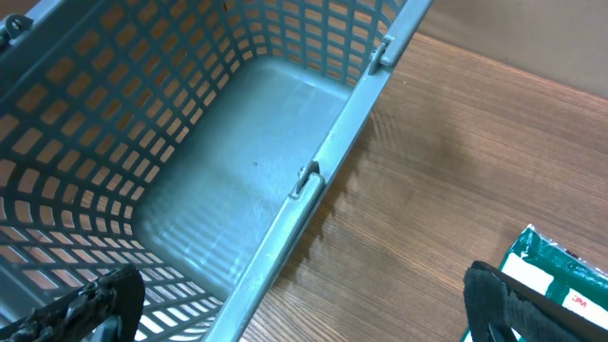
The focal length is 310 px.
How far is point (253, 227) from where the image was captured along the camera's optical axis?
1.435ft

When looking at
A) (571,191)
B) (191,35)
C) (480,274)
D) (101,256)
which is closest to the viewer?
(480,274)

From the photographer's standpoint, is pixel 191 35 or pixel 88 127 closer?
pixel 88 127

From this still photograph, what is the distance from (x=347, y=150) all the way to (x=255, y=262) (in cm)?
8.5

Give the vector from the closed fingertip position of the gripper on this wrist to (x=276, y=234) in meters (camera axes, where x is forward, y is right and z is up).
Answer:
(0.069, -0.014, 0.001)

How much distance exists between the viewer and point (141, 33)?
34.3 centimetres

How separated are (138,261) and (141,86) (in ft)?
0.70

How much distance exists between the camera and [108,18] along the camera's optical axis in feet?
1.00

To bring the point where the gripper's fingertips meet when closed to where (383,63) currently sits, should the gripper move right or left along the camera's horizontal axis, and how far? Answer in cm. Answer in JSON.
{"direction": "right", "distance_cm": 5.4}

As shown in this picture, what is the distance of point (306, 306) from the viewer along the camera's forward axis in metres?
0.41

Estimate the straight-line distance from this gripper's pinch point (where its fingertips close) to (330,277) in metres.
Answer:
0.35

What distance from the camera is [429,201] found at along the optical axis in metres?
0.45

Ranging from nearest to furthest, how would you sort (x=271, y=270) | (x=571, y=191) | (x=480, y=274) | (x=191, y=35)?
(x=480, y=274) → (x=271, y=270) → (x=191, y=35) → (x=571, y=191)

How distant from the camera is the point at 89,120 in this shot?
33.5 centimetres

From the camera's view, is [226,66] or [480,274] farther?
[226,66]

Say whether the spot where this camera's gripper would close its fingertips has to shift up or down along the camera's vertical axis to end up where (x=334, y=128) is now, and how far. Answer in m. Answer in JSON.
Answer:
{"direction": "up", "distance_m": 0.061}

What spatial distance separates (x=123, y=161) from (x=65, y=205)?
0.268ft

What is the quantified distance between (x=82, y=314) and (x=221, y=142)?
43.6 centimetres

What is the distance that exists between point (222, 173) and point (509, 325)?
428 millimetres

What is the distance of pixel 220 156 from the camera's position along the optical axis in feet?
1.56

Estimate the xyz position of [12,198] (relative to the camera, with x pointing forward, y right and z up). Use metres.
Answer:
(0.288, -0.276, -0.025)

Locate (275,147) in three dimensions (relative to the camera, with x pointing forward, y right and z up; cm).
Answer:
(47.6, -4.6, 3.7)

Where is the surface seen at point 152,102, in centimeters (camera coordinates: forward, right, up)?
(39.7, -19.8, 9.0)

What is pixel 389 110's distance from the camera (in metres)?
0.51

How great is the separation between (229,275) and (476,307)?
376mm

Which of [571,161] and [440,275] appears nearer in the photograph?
[440,275]

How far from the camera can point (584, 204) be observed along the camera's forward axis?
0.43 m
